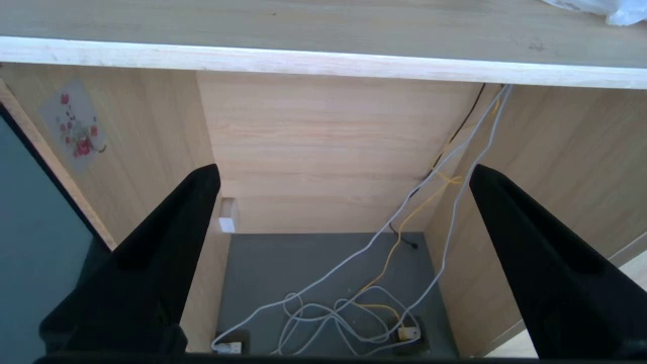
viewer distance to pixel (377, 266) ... 1183 mm
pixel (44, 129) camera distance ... 300 mm
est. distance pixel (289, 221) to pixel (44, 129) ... 905 mm
